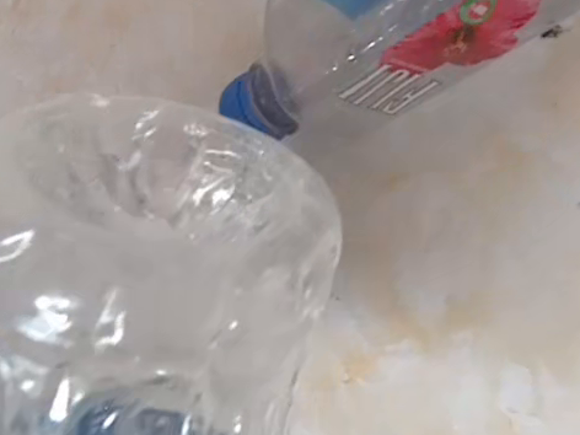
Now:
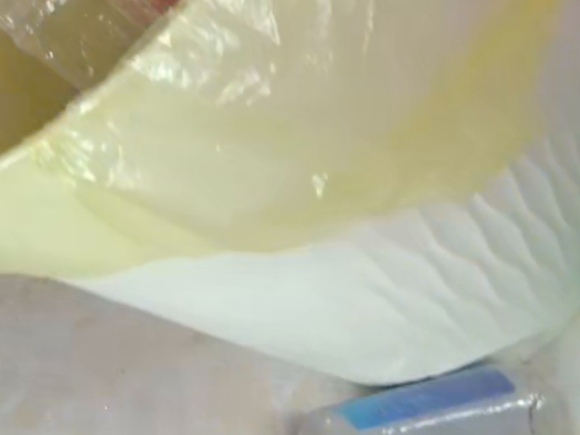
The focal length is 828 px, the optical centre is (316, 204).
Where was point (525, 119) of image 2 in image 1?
out of view
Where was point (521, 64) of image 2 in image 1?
out of view
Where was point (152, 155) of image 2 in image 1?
out of view
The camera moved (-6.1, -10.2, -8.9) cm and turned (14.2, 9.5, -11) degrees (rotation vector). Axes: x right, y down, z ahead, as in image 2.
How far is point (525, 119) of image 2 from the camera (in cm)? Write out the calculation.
Same point in image 1: out of view, so can't triangulate
Depth by eye ≈ 23.1 cm
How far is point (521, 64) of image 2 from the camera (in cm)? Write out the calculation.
Same point in image 1: out of view, so can't triangulate
Depth by eye ≈ 22.8 cm
